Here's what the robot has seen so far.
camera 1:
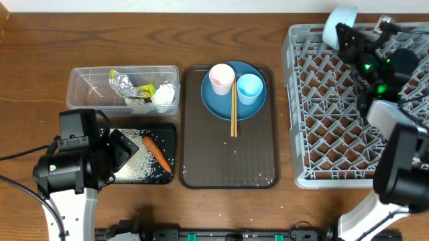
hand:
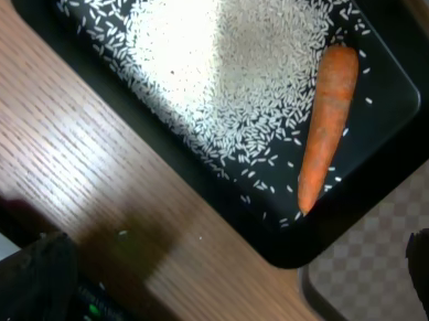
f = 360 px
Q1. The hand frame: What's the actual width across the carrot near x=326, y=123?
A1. The carrot near x=326, y=123 measures 0.025 m across.

